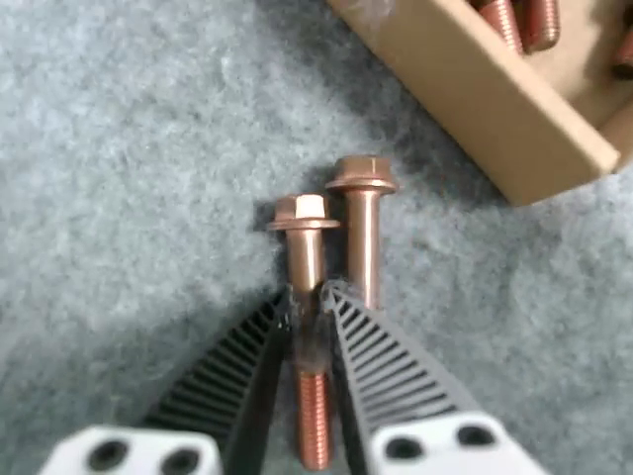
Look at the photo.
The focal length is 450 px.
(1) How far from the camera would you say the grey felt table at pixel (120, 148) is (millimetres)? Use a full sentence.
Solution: Seen from the camera, the grey felt table at pixel (120, 148) lies at a depth of 127 mm.
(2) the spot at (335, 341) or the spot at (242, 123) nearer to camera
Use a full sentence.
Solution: Measured from the camera, the closer of the spot at (335, 341) and the spot at (242, 123) is the spot at (335, 341).
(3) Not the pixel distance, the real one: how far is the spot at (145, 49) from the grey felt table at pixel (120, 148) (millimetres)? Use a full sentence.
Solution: From the spot at (145, 49) to the grey felt table at pixel (120, 148) it is 30 mm.
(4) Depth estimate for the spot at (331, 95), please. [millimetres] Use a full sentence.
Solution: From the viewpoint of this photo, the spot at (331, 95) is 129 mm away.
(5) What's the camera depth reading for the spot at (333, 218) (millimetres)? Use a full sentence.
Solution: The spot at (333, 218) lies at roughly 127 mm from the camera.
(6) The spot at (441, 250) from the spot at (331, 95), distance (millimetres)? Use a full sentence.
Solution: The spot at (441, 250) and the spot at (331, 95) are 54 mm apart.
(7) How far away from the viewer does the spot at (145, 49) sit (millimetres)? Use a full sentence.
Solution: The camera sees the spot at (145, 49) at a depth of 129 mm.
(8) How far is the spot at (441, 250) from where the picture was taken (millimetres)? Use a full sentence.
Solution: The z-distance from the camera to the spot at (441, 250) is 126 mm.
